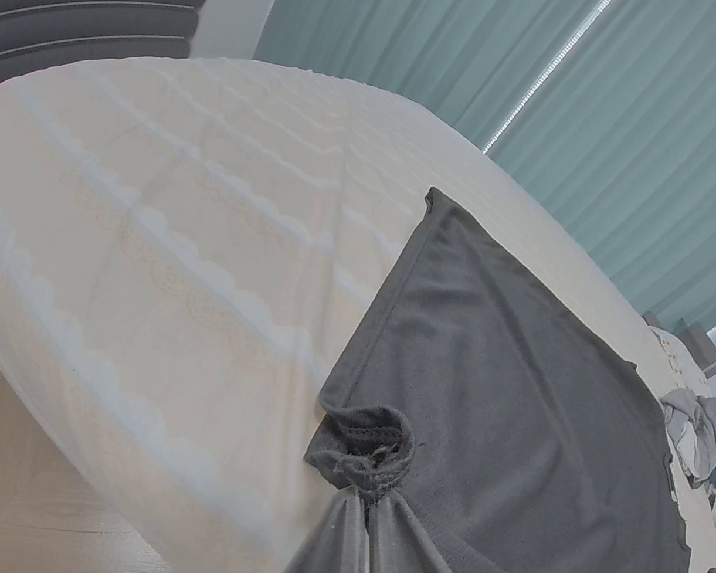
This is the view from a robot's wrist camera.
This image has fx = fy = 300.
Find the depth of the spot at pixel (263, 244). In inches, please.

7.7 inches

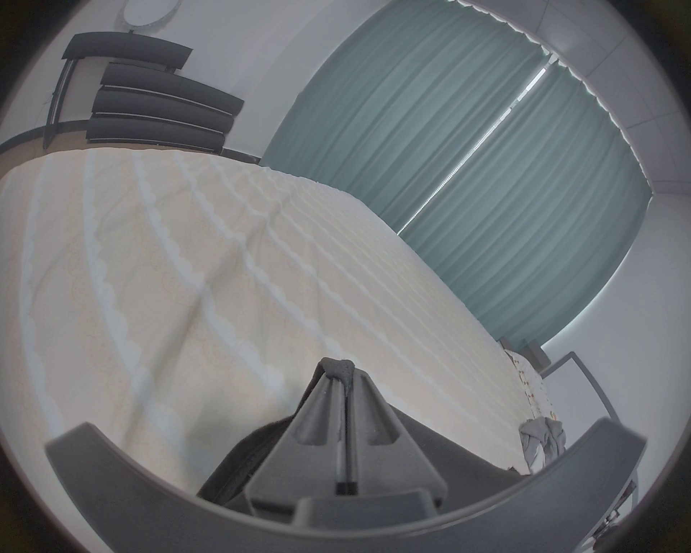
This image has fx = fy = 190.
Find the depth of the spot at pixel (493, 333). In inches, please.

53.3 inches

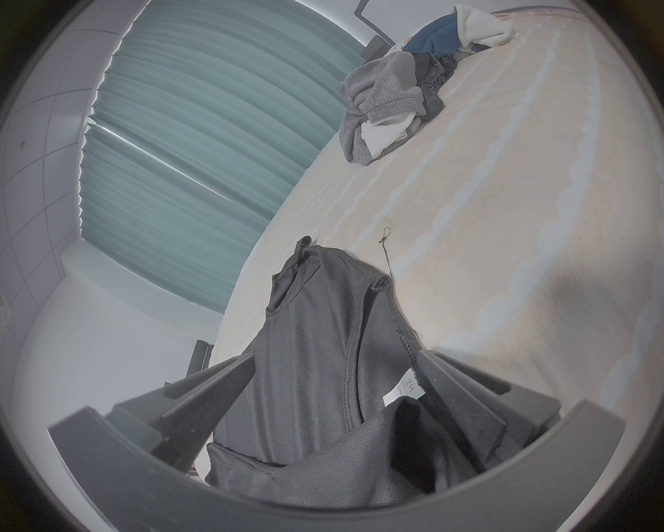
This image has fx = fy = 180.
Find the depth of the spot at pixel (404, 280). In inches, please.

5.4 inches

